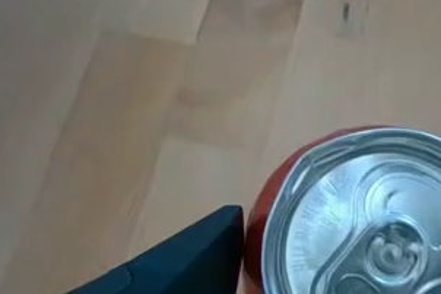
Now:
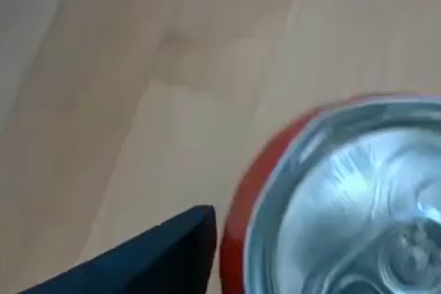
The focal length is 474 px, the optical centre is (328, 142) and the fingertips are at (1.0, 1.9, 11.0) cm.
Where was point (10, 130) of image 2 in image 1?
[46, 186]
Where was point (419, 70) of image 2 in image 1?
[407, 108]
